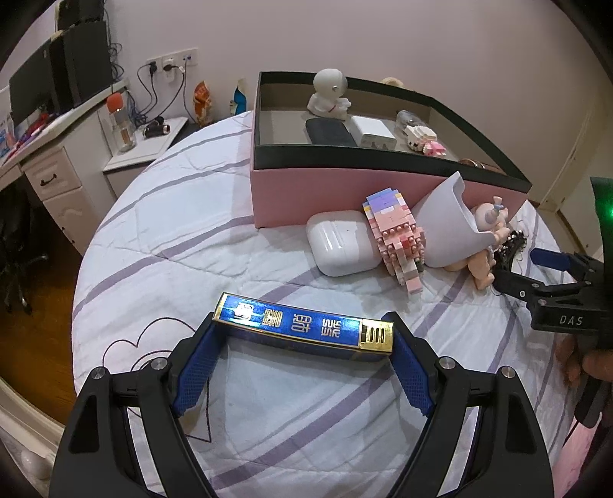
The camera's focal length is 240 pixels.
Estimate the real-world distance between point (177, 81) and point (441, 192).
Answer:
1152 millimetres
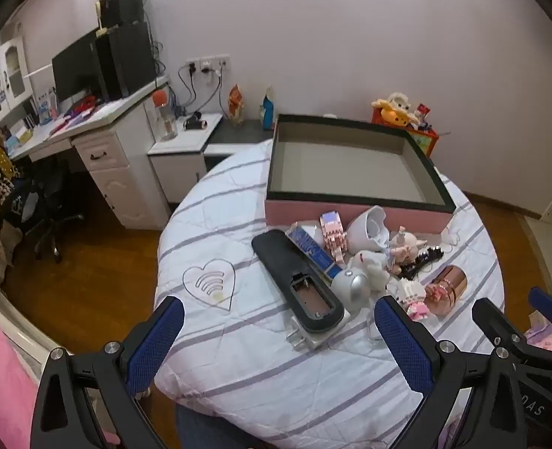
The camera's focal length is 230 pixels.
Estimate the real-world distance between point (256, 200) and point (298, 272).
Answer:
144 millimetres
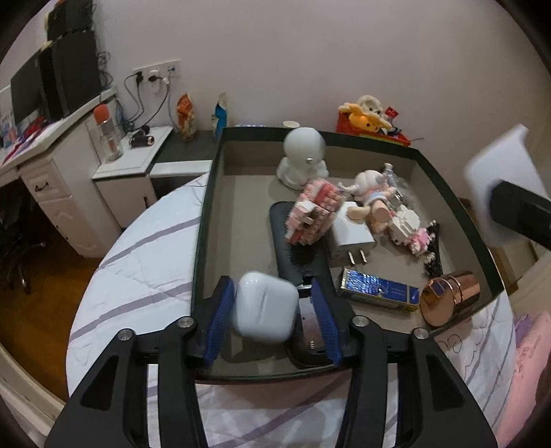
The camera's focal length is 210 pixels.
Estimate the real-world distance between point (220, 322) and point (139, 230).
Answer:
156 millimetres
